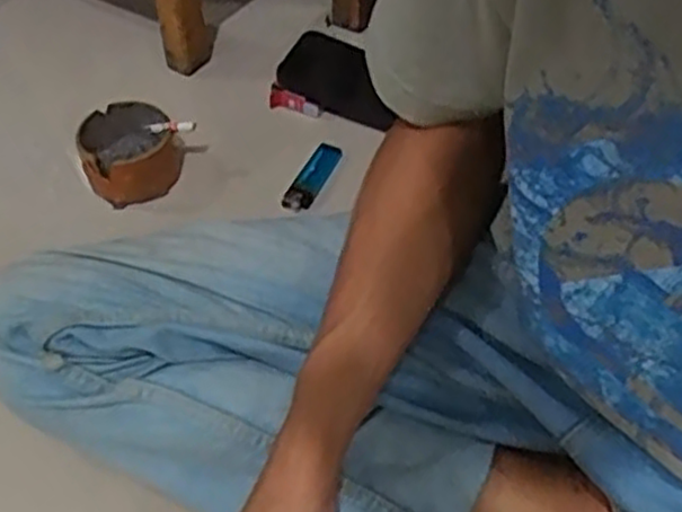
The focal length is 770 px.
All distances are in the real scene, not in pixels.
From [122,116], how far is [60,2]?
1.029 ft

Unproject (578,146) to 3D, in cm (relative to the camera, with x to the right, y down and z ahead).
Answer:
(10.8, -5.0, 35.5)

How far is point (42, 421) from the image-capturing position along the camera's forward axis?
1.587 ft

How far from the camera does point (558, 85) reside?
1.136 ft

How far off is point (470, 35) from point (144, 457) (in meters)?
0.31

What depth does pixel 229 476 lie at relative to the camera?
0.47 m

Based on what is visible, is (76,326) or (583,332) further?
(76,326)

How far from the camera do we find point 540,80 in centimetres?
35.1

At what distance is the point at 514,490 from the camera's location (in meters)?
0.46

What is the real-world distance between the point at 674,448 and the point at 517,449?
0.12 metres

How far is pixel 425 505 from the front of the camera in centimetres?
45.6

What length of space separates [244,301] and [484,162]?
0.559 feet

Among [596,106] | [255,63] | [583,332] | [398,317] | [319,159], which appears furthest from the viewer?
[255,63]

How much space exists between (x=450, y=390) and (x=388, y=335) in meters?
0.07

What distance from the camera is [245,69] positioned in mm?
824

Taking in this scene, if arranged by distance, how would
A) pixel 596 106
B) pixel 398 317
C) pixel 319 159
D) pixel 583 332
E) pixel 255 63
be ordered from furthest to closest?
pixel 255 63, pixel 319 159, pixel 398 317, pixel 583 332, pixel 596 106

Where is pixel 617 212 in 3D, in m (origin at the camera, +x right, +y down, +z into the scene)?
(0.126, -0.020, 0.358)

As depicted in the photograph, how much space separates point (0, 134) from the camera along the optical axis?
734 millimetres

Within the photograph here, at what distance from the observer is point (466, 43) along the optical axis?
39.8 cm

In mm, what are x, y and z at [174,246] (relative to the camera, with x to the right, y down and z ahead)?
(-107, -6, 494)

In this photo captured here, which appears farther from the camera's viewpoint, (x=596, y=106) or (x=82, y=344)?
(x=82, y=344)

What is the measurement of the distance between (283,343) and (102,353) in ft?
0.36

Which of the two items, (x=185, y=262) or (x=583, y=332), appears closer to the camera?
(x=583, y=332)
